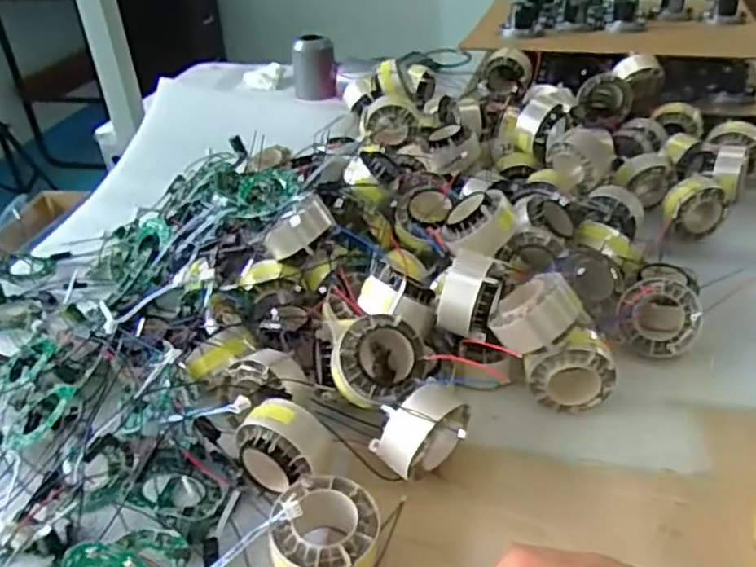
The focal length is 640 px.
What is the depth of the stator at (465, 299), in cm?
50.8
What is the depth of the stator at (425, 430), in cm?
45.1
